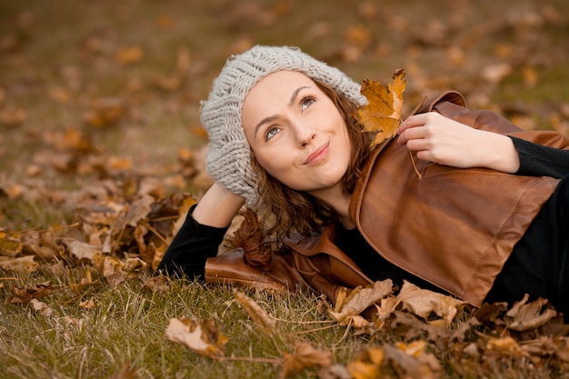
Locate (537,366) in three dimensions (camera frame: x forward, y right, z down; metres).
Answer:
(1.81, 0.76, 0.53)

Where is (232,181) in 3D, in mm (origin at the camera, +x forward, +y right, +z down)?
(2596, -226, -35)

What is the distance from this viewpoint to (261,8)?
8.77m

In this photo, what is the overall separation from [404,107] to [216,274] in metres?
3.08

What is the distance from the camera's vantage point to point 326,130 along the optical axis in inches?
92.4

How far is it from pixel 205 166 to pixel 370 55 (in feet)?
15.0

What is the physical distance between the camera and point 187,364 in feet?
6.41

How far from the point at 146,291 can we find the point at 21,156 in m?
3.07

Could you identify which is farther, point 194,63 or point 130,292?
point 194,63

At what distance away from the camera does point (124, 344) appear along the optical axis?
2.11 m

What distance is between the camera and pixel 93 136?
5535 mm

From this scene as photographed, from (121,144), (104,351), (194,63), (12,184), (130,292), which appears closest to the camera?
(104,351)

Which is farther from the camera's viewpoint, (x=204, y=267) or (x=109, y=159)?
(x=109, y=159)

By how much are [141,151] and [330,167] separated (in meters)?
2.98

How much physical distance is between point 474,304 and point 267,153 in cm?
96

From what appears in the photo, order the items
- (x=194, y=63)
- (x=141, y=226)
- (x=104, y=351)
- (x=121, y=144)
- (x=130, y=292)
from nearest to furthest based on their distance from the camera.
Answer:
(x=104, y=351) → (x=130, y=292) → (x=141, y=226) → (x=121, y=144) → (x=194, y=63)

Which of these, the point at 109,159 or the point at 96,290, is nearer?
the point at 96,290

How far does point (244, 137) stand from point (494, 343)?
1.24 metres

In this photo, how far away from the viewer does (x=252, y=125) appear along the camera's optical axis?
2.42m

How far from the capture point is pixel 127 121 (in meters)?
5.91

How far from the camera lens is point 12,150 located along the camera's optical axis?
525cm

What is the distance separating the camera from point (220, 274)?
255 cm

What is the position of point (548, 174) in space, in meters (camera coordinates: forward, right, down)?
(2.21, 0.97, -0.06)
